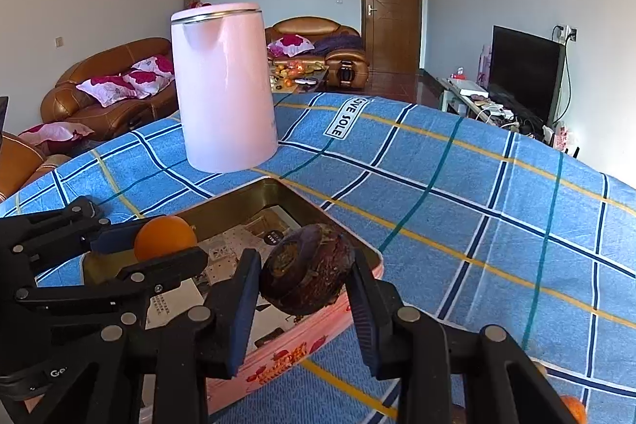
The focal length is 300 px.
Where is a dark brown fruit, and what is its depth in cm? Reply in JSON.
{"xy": [307, 275], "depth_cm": 9.6}
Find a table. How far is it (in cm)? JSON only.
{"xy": [491, 214], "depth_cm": 27.7}
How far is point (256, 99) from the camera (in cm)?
36.7
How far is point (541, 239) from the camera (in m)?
0.238
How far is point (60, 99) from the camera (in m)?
1.691
